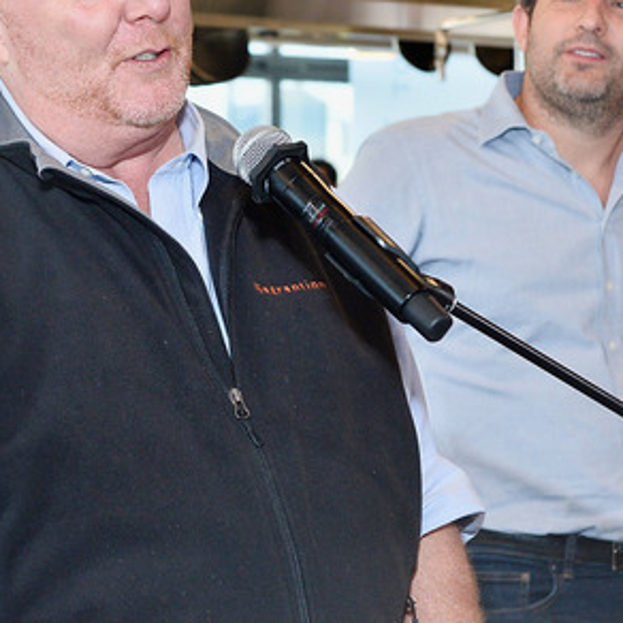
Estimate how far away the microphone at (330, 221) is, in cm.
135.3
